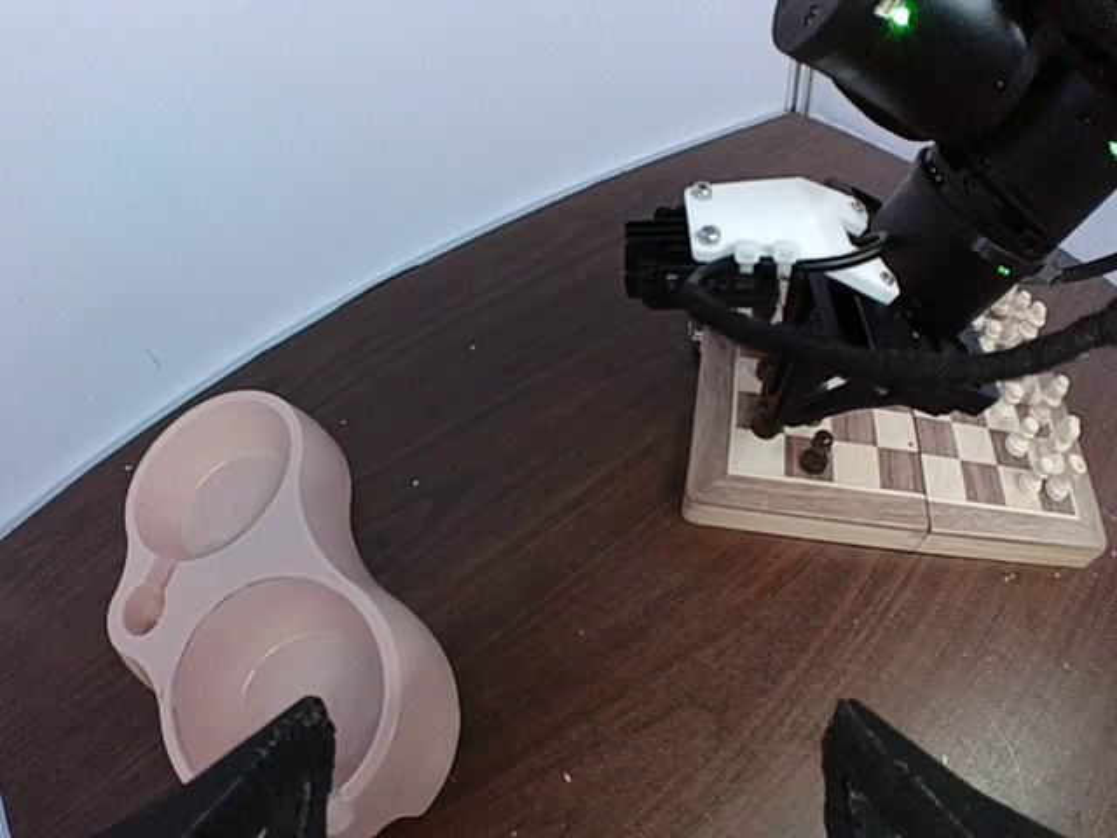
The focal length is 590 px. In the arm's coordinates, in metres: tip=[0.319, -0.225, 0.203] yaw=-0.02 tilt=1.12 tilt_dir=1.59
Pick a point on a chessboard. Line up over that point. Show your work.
Chessboard: pixel (913, 480)
Spot straight below the gripper: (608, 808)
Gap right in the image ~ 0.185 m
Gap up in the image ~ 0.160 m
Image right, in the arm's axes = (cos(yaw), sin(yaw)) = (cos(-0.02), sin(-0.02)) = (1.000, -0.020)
Image up, in the arm's axes = (-sin(yaw), cos(yaw)) = (0.020, 1.000)
Move = gap right * image right + gap up * image up = 0.185 * (1.000, -0.020) + 0.160 * (0.020, 1.000) = (0.188, 0.156) m
Target = tip + move = (0.319, -0.225) + (0.188, 0.156) = (0.507, -0.069) m
Length of the move = sqrt(0.188**2 + 0.156**2) = 0.244 m
Already lined up (within 0.02 m)? 0.244 >= 0.02, so no
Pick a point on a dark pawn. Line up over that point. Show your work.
Dark pawn: pixel (815, 458)
Spot straight below the gripper: (608, 808)
Gap right in the image ~ 0.122 m
Gap up in the image ~ 0.172 m
Image right, in the arm's axes = (cos(yaw), sin(yaw)) = (cos(-0.02), sin(-0.02)) = (1.000, -0.020)
Image up, in the arm's axes = (-sin(yaw), cos(yaw)) = (0.020, 1.000)
Move = gap right * image right + gap up * image up = 0.122 * (1.000, -0.020) + 0.172 * (0.020, 1.000) = (0.125, 0.170) m
Target = tip + move = (0.319, -0.225) + (0.125, 0.170) = (0.444, -0.055) m
Length of the move = sqrt(0.125**2 + 0.170**2) = 0.211 m
Already lined up (within 0.02 m)? 0.211 >= 0.02, so no
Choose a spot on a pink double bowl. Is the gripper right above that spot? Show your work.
Pink double bowl: pixel (250, 610)
Spot straight below the gripper: (608, 808)
Gap right in the image ~ -0.190 m
Gap up in the image ~ 0.083 m
Image right, in the arm's axes = (cos(yaw), sin(yaw)) = (cos(-0.02), sin(-0.02)) = (1.000, -0.020)
Image up, in the arm's axes = (-sin(yaw), cos(yaw)) = (0.020, 1.000)
Move = gap right * image right + gap up * image up = -0.190 * (1.000, -0.020) + 0.083 * (0.020, 1.000) = (-0.188, 0.087) m
Target = tip + move = (0.319, -0.225) + (-0.188, 0.087) = (0.131, -0.138) m
Length of the move = sqrt((-0.188)**2 + 0.087**2) = 0.207 m
Lined up (within 0.02 m)? 0.207 >= 0.02, so no
